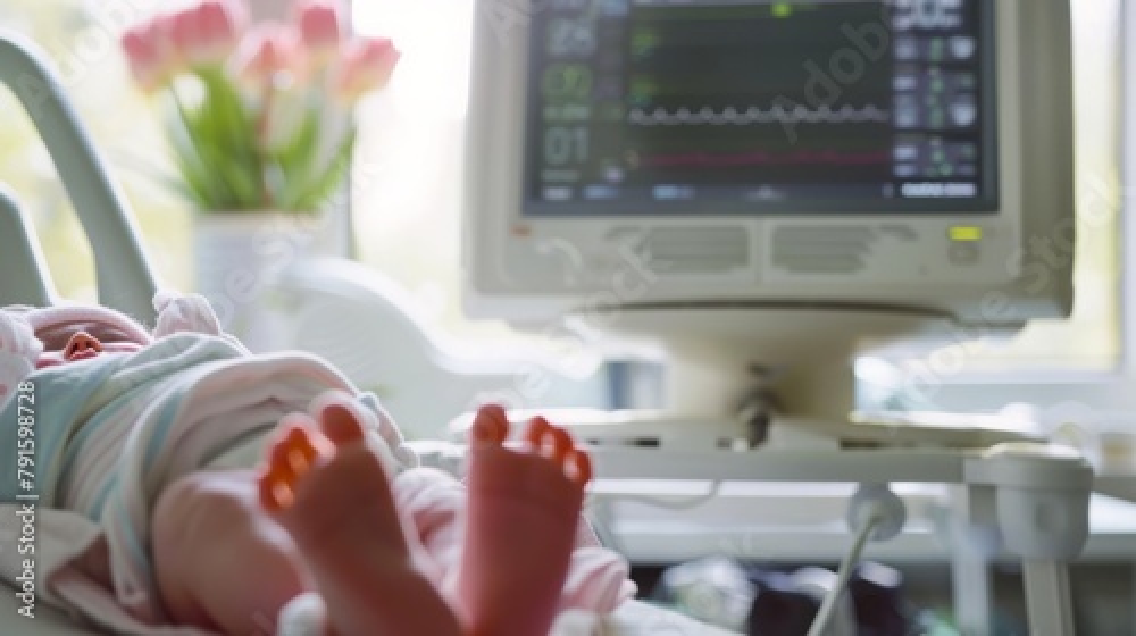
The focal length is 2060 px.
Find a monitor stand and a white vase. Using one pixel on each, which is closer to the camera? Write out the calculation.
Monitor stand: pixel (782, 378), depth ≈ 135.5 cm
White vase: pixel (253, 257), depth ≈ 168.4 cm
Depths: 135.5 < 168.4
Closer to the camera: monitor stand
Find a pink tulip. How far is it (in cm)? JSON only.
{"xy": [269, 55], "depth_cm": 172.7}
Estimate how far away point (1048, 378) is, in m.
2.048
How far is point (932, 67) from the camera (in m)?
1.315
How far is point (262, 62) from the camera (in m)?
1.723
